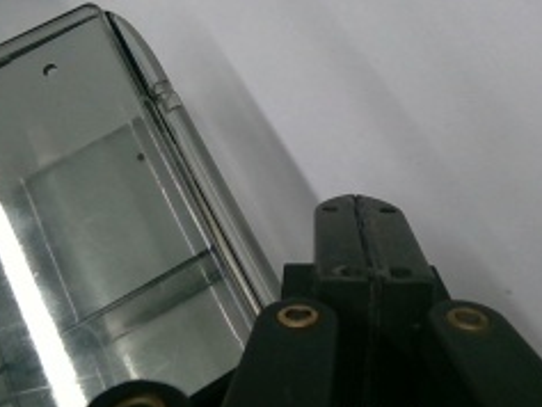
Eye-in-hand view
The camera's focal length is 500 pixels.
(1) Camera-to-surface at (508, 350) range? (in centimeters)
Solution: 6.1
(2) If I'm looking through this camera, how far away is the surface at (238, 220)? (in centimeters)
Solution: 15.1
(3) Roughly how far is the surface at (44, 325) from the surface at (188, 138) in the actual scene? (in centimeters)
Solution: 6.9
